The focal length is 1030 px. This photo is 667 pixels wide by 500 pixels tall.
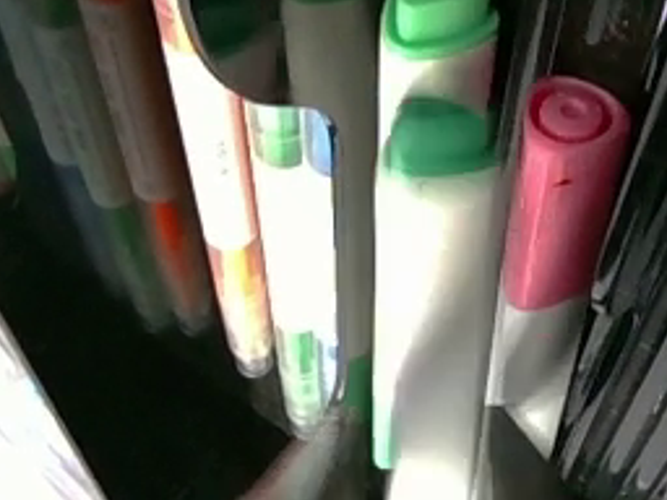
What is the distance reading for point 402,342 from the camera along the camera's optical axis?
138mm

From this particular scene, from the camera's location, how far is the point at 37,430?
0.769ft

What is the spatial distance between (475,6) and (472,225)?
27mm

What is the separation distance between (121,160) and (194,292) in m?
0.038

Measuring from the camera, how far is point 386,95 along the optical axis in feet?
0.381

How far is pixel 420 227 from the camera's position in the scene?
0.401 feet

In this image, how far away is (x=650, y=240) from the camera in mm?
121

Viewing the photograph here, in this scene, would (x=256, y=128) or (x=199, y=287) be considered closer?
(x=256, y=128)

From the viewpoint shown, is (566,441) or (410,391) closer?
(410,391)

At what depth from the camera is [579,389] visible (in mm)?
155

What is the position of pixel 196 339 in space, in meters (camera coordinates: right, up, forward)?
(-0.031, -0.021, 0.239)

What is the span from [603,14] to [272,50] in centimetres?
4.4

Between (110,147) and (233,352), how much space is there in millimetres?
60

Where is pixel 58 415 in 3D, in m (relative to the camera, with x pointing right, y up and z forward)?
(-0.050, -0.030, 0.191)

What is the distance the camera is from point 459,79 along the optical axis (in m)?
0.111

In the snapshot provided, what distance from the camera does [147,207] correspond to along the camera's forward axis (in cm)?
19.8

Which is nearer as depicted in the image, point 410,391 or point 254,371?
point 410,391

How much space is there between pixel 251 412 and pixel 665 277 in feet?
0.496

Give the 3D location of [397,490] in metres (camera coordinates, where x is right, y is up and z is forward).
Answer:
(0.010, -0.038, 0.161)

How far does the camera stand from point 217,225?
0.183 meters

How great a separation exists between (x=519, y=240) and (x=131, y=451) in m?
0.140

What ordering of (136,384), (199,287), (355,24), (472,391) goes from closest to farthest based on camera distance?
(355,24), (472,391), (199,287), (136,384)

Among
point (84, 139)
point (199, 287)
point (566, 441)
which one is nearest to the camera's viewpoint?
point (566, 441)
